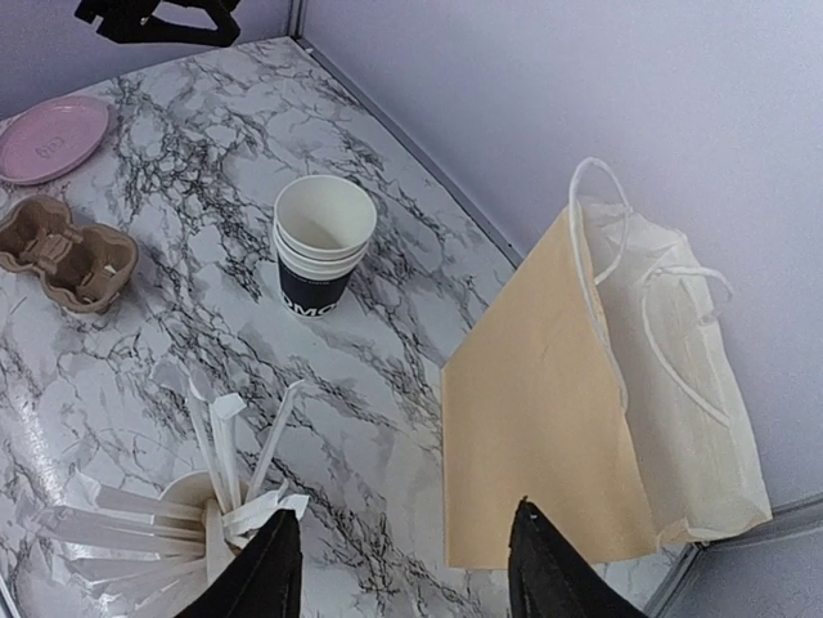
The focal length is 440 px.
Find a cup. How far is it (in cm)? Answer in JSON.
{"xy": [324, 213], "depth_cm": 40.4}
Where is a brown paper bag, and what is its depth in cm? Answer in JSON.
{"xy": [535, 428], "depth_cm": 26.2}
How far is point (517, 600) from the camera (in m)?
0.08
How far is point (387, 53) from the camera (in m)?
0.65
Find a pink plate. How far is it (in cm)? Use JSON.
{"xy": [58, 134], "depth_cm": 50.2}
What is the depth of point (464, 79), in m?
0.56
